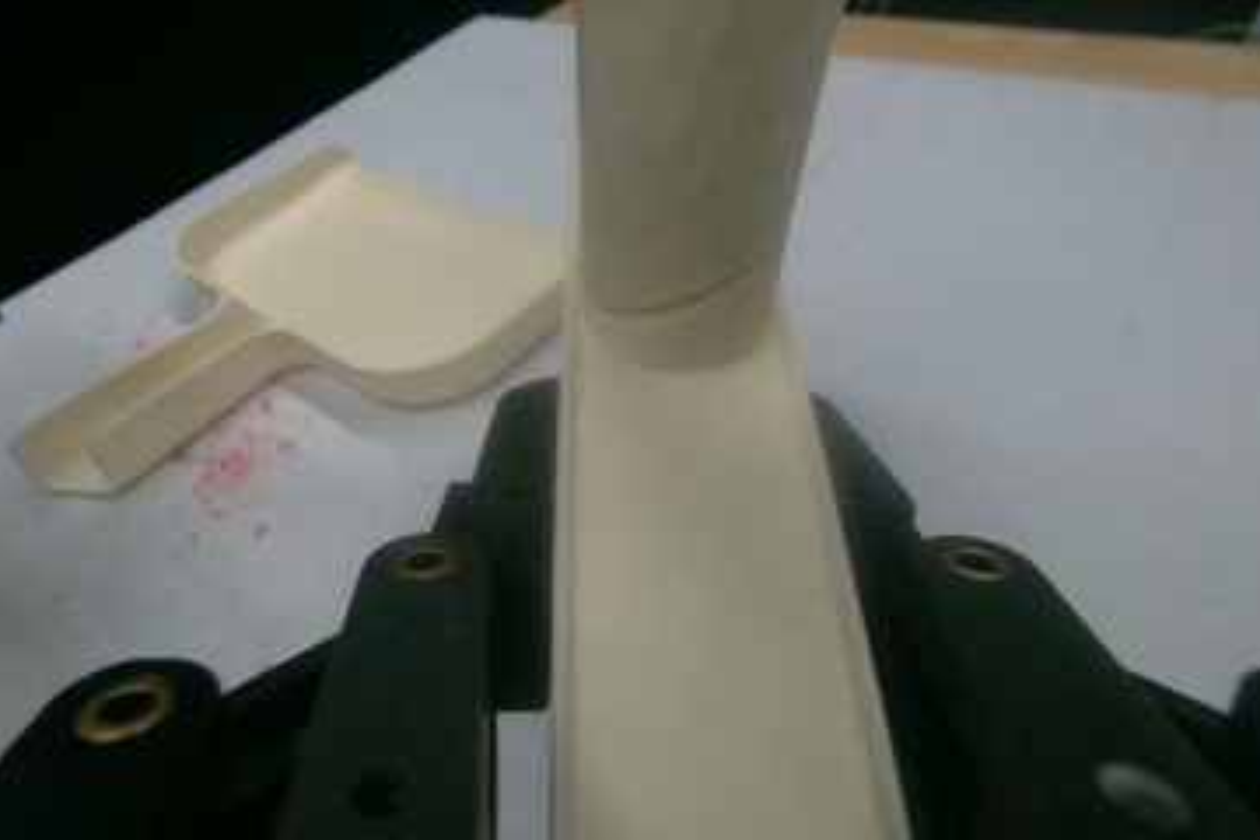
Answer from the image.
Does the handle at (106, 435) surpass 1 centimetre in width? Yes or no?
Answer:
Yes
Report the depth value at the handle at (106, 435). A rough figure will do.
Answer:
23 centimetres
